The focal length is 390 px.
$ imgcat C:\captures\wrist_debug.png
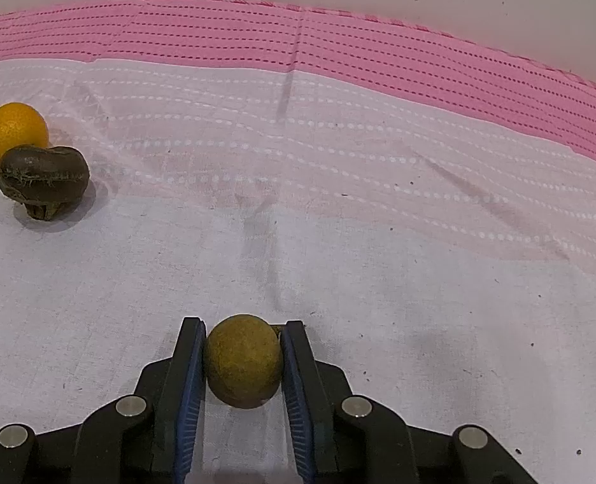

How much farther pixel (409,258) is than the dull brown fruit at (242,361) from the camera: 5.5 cm.
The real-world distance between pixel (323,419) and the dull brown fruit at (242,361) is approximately 3.3 cm.
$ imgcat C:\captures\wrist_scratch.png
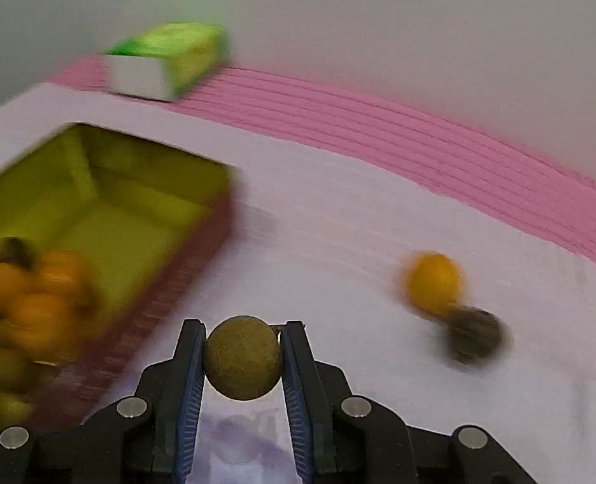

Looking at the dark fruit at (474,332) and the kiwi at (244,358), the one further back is the dark fruit.
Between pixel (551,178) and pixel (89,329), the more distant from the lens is pixel (551,178).
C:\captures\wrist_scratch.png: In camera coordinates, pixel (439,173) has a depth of 34.9 cm.
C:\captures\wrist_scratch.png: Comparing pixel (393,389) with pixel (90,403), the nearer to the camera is pixel (90,403).
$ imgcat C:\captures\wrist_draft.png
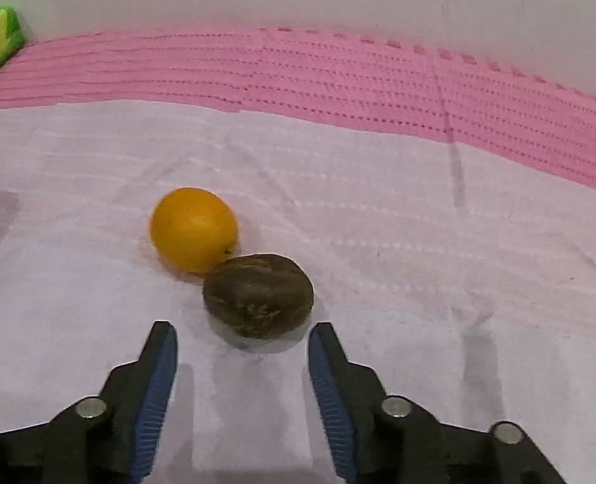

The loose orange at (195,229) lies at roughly 15.3 cm from the camera.
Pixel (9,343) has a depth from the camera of 14.0 cm.
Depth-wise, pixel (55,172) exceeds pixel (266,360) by 5.9 cm.
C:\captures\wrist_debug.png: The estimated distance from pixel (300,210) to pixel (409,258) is 5.0 cm.
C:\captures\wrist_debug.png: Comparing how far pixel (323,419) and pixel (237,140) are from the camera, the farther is pixel (237,140).
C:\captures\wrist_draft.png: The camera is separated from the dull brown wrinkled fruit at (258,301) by 13.4 cm.
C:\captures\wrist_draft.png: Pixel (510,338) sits 15.7 cm from the camera.
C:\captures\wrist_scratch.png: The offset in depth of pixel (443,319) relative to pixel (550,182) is -11.8 cm.
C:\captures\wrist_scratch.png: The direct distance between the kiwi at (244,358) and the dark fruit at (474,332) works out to 15.1 cm.
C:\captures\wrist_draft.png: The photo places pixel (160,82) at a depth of 27.6 cm.
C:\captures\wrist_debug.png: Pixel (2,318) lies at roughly 11.4 cm from the camera.
